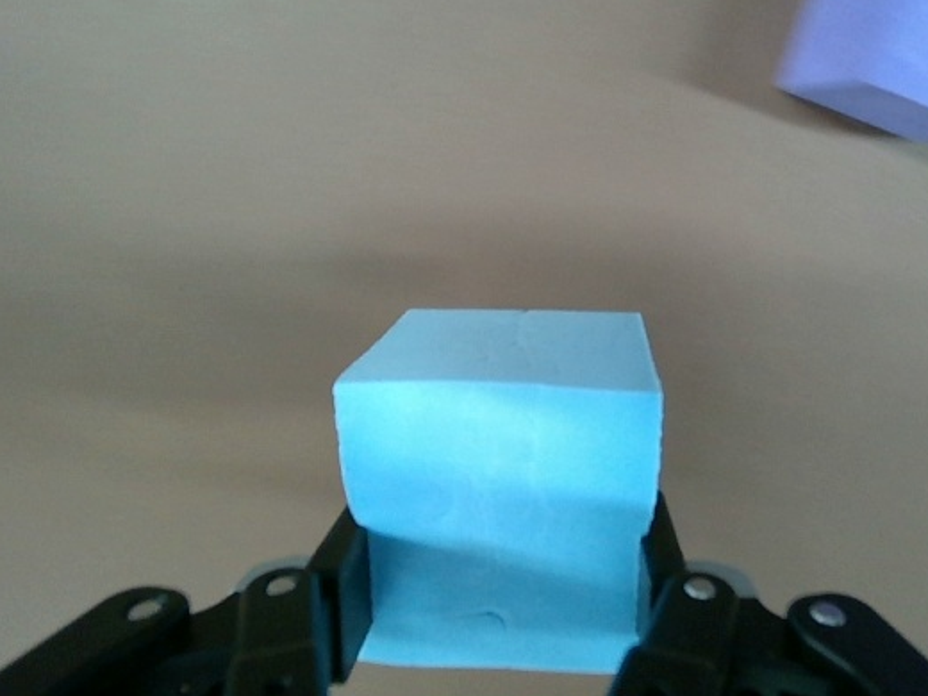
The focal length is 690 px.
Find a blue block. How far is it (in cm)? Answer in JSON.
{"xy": [502, 430], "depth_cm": 13.1}
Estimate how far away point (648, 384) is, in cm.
13.4
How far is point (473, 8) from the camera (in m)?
0.240
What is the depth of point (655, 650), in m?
0.094
